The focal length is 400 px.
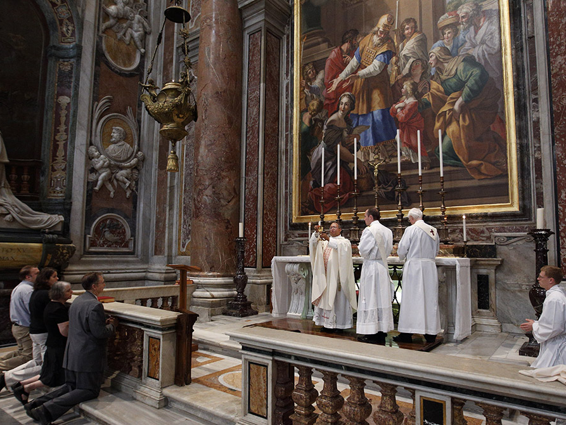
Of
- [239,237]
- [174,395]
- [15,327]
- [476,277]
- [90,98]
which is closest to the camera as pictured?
[174,395]

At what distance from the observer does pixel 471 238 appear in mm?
6092

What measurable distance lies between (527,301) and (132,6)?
10.4 m

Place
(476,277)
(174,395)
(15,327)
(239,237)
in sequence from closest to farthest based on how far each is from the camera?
(174,395) → (15,327) → (476,277) → (239,237)

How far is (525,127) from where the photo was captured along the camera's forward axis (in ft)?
19.1

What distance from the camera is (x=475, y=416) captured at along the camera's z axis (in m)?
3.16

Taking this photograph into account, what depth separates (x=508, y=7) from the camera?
6.05 m

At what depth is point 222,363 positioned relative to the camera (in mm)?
4898

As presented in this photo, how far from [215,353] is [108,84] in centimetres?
694

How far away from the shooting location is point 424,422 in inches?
79.0

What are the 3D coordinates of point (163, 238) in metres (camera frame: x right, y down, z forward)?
(-2.92, 0.64, 9.84)

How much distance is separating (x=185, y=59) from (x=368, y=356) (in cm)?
497

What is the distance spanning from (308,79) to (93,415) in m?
7.00

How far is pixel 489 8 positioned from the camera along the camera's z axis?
6250 millimetres

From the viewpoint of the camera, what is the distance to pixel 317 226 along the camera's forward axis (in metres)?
5.44

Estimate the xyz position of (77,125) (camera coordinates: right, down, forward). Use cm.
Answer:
(-439, -185, 870)

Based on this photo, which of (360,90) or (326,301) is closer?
(326,301)

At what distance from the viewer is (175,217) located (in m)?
9.88

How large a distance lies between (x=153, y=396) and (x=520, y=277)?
5.00 metres

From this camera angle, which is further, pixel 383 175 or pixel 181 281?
pixel 383 175

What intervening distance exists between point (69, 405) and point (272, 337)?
213cm

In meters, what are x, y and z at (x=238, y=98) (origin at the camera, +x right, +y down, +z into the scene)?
(-0.90, -2.34, 8.22)
